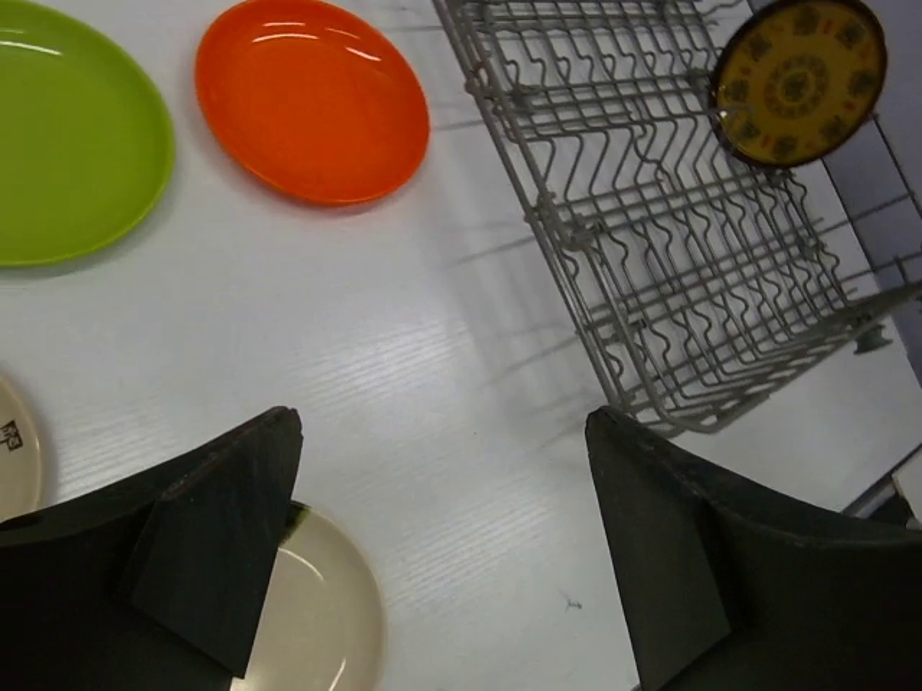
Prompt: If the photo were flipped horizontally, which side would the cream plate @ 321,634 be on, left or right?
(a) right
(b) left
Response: (a) right

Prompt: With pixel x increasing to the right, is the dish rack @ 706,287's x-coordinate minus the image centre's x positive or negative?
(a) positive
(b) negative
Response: (a) positive

